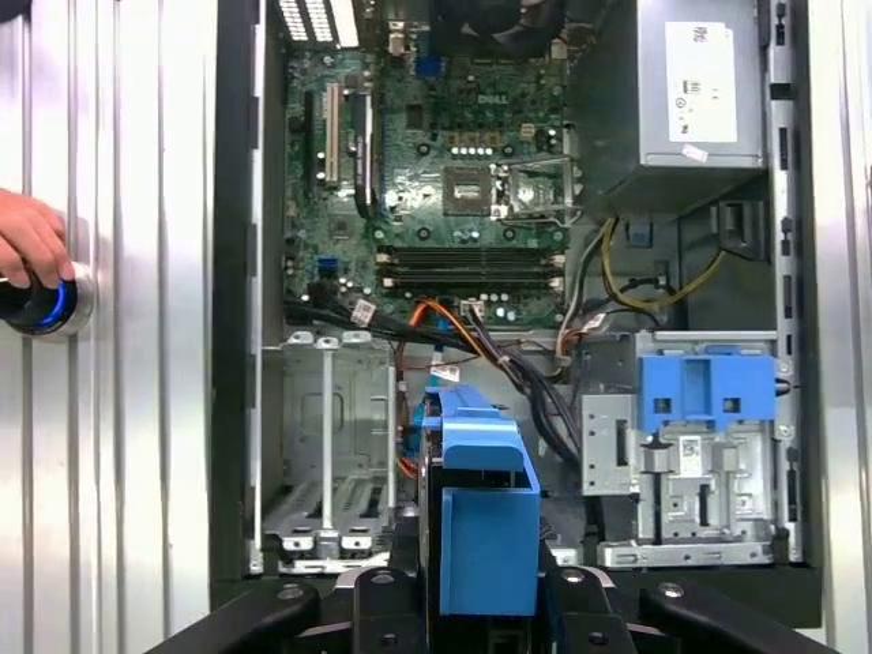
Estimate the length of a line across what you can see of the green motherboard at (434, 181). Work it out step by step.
Real size ≈ 24.8 cm
Endpoints: (286, 178), (576, 185)
Apparent size = √((576 − 286)² + (185 − 178)²) = 290 px
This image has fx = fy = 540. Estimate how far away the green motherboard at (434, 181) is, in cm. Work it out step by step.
Distance from the camera = focal length × real size ÷ apparent size = 540 × 24.8 ÷ 290 = 46.2 cm
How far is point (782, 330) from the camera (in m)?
0.326
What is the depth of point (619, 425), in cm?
32.6
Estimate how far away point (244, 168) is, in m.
0.310
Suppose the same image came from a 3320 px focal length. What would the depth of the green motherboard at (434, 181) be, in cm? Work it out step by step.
Distance from the camera = focal length × real size ÷ apparent size = 3320 × 24.8 ÷ 290 = 283.9 cm
